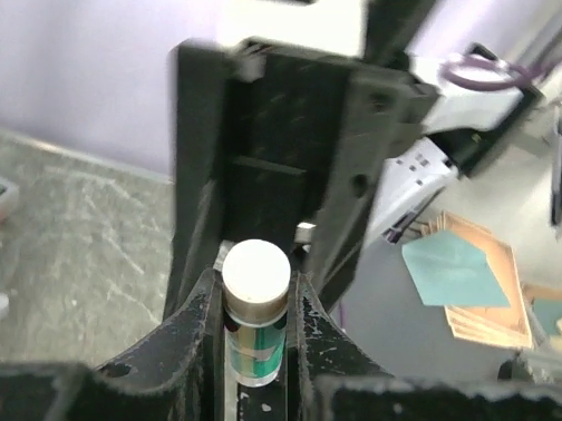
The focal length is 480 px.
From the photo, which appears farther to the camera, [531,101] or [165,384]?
[531,101]

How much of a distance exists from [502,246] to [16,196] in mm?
942

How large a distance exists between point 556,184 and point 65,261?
0.673 meters

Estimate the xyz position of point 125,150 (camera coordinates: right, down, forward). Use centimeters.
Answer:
(-26.2, -10.0, 81.5)

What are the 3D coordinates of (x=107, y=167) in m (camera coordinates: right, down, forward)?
(-0.275, -0.068, 0.766)

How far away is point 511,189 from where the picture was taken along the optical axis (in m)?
1.193

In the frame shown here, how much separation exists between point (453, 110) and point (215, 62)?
0.304 metres

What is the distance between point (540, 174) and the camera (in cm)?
117.1

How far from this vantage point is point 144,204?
74.1 centimetres

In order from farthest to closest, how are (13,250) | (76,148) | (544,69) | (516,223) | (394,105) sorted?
(516,223) > (76,148) > (544,69) > (13,250) > (394,105)

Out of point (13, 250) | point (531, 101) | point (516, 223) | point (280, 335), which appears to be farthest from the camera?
point (516, 223)

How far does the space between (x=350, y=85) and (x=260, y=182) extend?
56mm

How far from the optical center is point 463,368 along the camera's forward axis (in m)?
0.769

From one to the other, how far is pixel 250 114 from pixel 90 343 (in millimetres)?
453

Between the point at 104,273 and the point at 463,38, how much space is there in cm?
62.8

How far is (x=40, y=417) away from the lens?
0.032m

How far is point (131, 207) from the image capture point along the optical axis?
726 millimetres

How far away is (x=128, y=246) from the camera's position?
67.5 cm

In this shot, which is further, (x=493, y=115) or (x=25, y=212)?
(x=25, y=212)

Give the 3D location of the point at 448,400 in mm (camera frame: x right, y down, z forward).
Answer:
(12, 13, 33)

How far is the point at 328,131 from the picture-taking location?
20.1cm

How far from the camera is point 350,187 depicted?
0.191 metres
